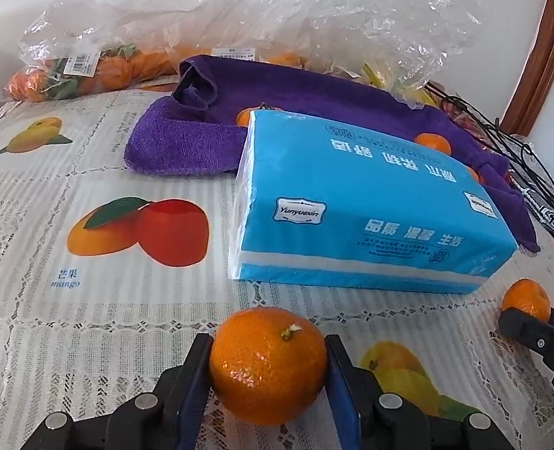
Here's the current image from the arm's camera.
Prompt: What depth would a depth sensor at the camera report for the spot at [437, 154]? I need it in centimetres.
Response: 17.9 centimetres

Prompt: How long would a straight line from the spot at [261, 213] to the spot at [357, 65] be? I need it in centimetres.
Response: 37.0 centimetres

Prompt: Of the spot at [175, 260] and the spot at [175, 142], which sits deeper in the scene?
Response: the spot at [175, 142]

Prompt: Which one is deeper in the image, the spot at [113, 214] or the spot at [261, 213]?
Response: the spot at [113, 214]

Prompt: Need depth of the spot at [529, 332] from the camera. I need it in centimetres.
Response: 13.2 centimetres

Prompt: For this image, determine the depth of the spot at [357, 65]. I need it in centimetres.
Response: 38.7 centimetres

